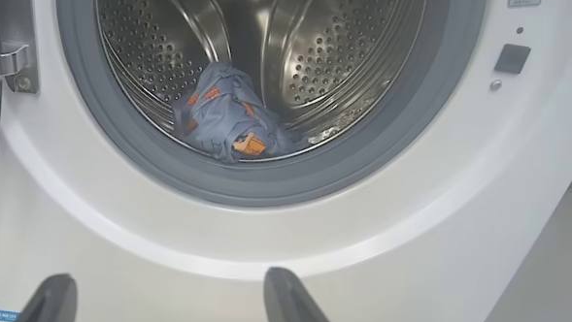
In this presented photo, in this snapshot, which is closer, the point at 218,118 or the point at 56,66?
the point at 56,66

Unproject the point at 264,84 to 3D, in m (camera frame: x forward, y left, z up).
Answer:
(0.769, 0.033, 0.116)

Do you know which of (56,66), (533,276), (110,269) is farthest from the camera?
(533,276)

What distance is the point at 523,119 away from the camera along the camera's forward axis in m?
0.46

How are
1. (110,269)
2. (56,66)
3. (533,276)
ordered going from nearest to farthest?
(56,66), (110,269), (533,276)

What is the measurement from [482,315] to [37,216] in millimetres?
483

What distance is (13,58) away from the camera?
0.35 metres

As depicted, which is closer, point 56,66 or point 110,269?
point 56,66

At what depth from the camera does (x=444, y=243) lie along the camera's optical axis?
0.49 meters

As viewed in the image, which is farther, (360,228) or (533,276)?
(533,276)

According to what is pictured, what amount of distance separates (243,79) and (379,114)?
171mm

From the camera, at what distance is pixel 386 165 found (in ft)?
1.55

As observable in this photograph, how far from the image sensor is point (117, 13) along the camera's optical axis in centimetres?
71.5

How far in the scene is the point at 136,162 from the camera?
43.2 centimetres

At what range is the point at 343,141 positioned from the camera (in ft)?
1.58

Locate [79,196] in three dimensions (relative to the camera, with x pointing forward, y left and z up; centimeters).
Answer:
(43.6, 19.8, -3.3)

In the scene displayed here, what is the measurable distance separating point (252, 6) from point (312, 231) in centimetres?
38.6

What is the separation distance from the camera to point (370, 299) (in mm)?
518

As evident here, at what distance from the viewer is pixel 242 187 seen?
461mm

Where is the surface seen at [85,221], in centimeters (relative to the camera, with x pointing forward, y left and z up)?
(43.3, 19.1, -5.7)

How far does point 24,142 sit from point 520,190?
45.3 centimetres

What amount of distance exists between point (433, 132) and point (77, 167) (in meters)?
0.33

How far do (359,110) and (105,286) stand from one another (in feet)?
1.03
